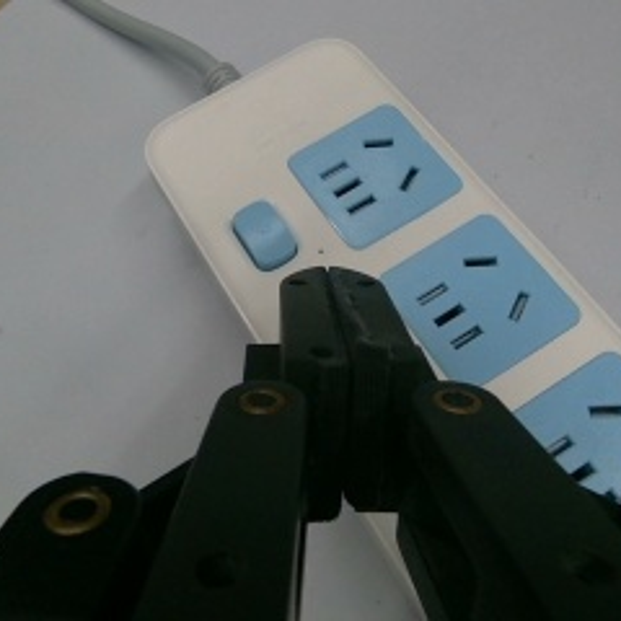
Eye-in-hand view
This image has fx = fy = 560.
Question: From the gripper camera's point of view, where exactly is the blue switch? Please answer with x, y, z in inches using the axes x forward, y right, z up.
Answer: (5.6, -0.2, 0.8)

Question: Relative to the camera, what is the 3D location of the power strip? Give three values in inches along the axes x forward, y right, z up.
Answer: (5.9, 0.3, 1.4)

